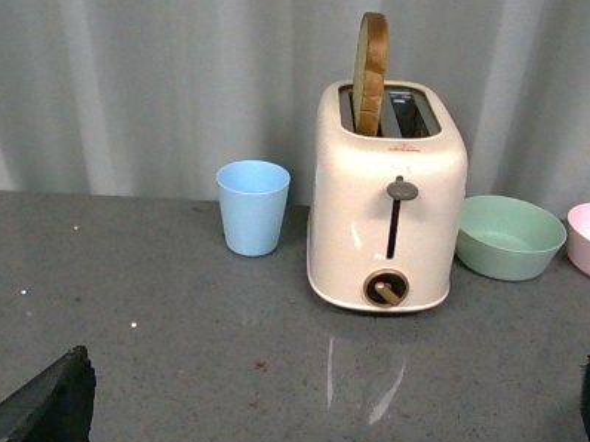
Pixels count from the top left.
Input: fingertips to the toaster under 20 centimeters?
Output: No
